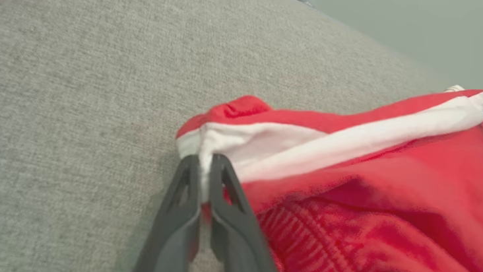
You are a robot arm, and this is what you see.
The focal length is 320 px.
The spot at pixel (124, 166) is 0 centimeters above the table.
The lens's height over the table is 11 centimeters.
